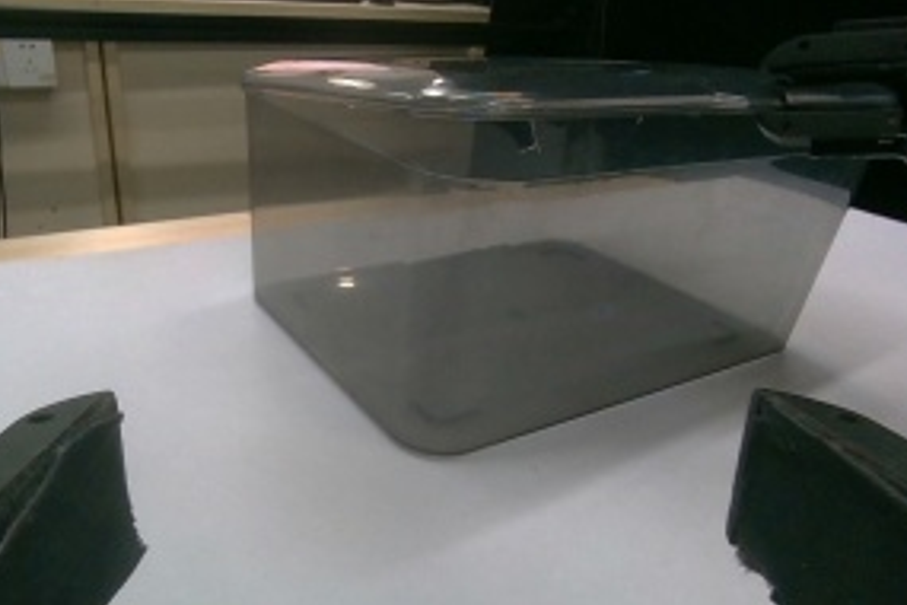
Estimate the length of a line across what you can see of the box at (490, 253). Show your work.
True span ≈ 25.4 cm
Opposite edges: (252, 258), (828, 248)
Apparent span = sqrt((828 - 252)^2 + (258 - 248)^2) = 576 px
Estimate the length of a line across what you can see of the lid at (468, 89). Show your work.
True span ≈ 18.9 cm
Opposite edges: (246, 89), (774, 89)
Apparent span = 774 - 246 = 528 px
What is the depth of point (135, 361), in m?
0.29
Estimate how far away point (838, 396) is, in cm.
30.1
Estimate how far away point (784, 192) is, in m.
0.26
